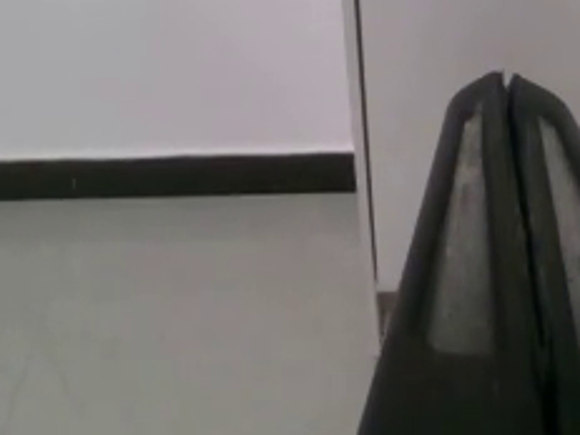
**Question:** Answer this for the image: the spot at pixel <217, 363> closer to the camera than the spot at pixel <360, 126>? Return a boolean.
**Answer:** False

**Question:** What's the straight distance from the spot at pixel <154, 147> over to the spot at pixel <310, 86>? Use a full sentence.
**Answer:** A straight line from the spot at pixel <154, 147> to the spot at pixel <310, 86> would be 23.0 centimetres long.

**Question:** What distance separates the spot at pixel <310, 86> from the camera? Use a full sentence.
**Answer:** The spot at pixel <310, 86> sits 101.7 centimetres from the camera.

